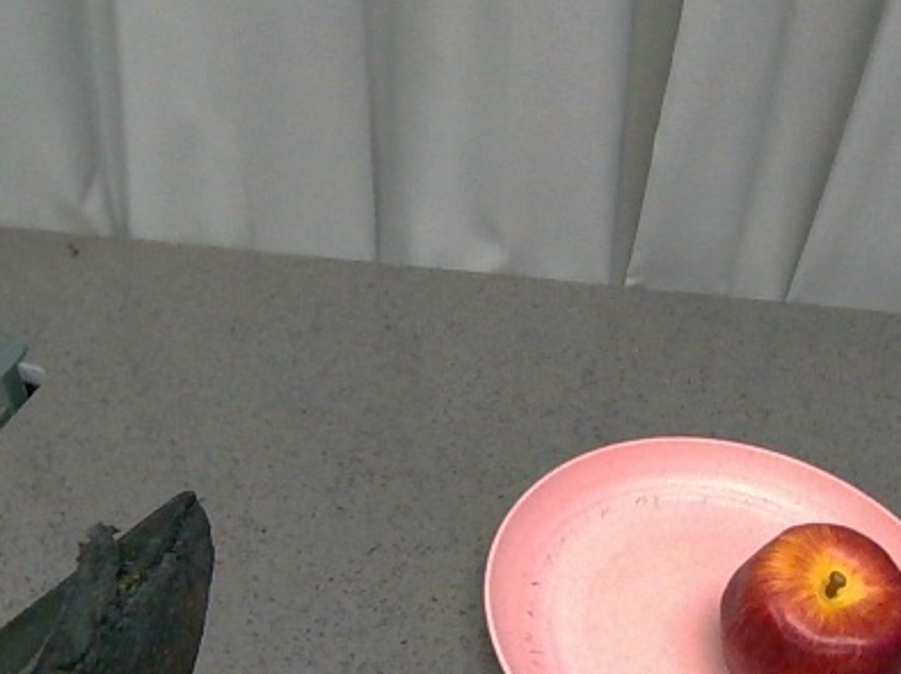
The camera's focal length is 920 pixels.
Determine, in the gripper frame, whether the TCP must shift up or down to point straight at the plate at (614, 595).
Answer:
down
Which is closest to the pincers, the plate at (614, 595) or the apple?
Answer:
the apple
